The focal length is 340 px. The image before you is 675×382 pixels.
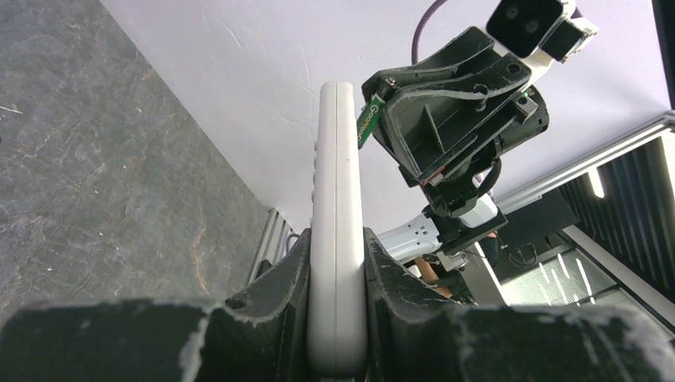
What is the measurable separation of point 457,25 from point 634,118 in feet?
1.620

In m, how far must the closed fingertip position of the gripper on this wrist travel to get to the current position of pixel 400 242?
0.454

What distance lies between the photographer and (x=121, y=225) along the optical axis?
0.422 m

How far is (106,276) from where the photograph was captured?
1.216 feet

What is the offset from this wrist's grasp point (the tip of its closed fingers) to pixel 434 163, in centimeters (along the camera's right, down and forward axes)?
(6.2, -3.7, 7.7)

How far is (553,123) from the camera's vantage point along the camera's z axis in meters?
0.802

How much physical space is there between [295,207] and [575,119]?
700 millimetres

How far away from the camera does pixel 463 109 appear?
22.6 centimetres

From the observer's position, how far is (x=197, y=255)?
1.709 feet

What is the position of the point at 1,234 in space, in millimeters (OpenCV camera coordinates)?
(-303, 38, 303)

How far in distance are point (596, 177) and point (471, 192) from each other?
440.5 cm

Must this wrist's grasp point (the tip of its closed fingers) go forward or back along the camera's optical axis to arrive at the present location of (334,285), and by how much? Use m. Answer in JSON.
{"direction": "back", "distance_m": 0.052}

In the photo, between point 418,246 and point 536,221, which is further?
point 536,221

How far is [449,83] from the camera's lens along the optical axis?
0.646 feet

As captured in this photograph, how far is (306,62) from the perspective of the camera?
0.729m

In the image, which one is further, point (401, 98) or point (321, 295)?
point (401, 98)

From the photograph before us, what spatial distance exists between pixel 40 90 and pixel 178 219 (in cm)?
23.1

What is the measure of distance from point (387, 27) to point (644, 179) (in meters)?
3.654

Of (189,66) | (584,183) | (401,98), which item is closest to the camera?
(401,98)

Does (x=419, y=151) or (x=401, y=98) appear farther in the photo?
(x=419, y=151)

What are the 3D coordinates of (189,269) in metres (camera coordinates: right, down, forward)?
(-0.220, 0.111, 0.492)

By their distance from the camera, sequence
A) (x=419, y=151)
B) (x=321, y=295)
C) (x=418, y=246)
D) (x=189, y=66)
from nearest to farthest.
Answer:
(x=321, y=295) < (x=419, y=151) < (x=418, y=246) < (x=189, y=66)

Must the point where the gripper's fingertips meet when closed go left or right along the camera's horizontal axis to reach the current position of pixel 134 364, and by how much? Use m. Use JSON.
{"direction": "left", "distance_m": 0.017}

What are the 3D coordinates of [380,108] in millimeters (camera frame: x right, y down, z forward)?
(18, -41, 171)

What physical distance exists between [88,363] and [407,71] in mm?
182

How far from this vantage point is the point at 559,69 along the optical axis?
744mm

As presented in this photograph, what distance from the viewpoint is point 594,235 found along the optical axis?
4.349m
